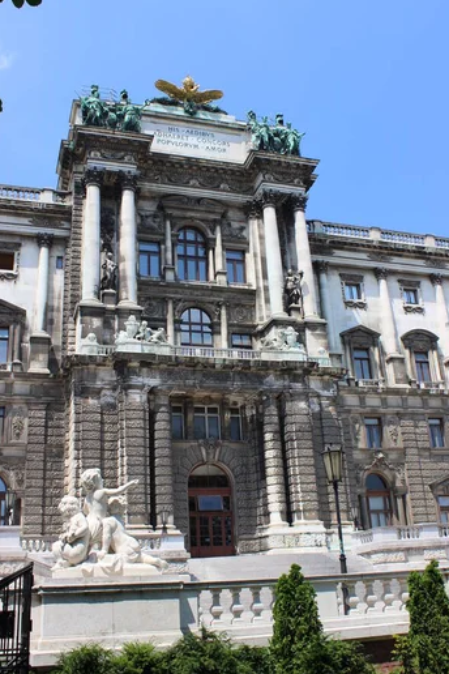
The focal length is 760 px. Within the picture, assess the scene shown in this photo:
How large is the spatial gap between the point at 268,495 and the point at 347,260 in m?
17.0

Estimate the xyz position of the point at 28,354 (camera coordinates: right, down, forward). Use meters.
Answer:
(-9.67, 0.86, 37.57)

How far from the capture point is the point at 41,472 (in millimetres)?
35257

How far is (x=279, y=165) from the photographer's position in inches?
1682

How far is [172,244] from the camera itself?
135 feet

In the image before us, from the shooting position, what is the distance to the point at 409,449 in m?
42.8

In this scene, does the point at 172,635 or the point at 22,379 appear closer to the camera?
the point at 172,635

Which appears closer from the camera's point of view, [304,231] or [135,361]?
[135,361]

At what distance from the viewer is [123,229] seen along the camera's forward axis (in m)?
38.7

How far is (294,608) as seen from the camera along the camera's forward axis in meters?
11.4

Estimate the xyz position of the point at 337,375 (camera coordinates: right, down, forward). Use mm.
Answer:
(5791, 1970, 38922)

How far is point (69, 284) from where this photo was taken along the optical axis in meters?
38.7

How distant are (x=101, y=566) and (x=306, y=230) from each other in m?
31.0

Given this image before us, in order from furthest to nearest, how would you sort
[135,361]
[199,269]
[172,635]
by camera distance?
[199,269]
[135,361]
[172,635]

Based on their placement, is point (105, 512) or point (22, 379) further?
point (22, 379)

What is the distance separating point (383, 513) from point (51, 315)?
20.6 metres

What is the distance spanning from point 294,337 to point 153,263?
8748 mm

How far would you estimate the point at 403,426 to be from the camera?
4322 centimetres

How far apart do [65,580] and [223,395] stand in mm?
23785

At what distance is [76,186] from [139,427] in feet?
45.5

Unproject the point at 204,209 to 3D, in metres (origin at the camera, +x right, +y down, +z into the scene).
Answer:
(-1.12, -7.06, 41.97)

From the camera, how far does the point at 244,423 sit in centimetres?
3837

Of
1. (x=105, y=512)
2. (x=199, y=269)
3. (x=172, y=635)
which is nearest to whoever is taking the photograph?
(x=172, y=635)
